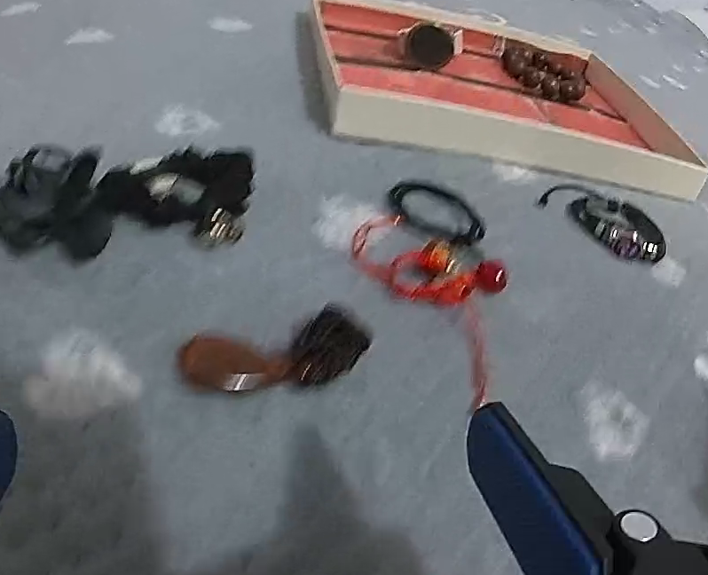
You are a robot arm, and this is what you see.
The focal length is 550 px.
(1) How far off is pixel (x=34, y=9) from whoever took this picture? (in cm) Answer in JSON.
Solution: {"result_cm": 40.9}
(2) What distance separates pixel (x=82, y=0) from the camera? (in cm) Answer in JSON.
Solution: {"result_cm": 44.1}
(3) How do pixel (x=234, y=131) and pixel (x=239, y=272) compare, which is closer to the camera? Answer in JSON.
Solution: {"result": "pixel (x=239, y=272)"}
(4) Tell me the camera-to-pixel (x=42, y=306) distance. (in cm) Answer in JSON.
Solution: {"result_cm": 18.6}
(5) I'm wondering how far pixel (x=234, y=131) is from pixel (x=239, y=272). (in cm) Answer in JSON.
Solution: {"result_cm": 12.6}
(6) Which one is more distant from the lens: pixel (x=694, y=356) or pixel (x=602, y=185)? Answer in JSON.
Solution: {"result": "pixel (x=602, y=185)"}
